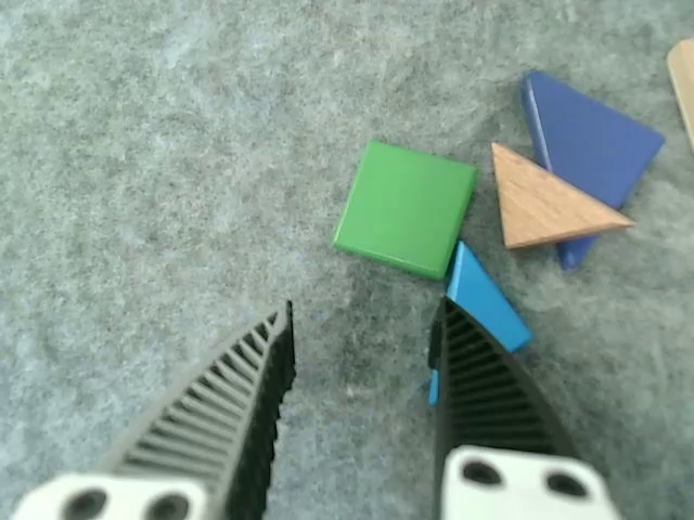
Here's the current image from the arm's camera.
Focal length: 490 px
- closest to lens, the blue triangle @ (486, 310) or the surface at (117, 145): blue triangle @ (486, 310)
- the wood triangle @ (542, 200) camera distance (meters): 0.127
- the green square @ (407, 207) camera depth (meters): 0.136
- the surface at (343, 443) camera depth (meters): 0.133
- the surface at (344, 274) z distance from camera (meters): 0.142
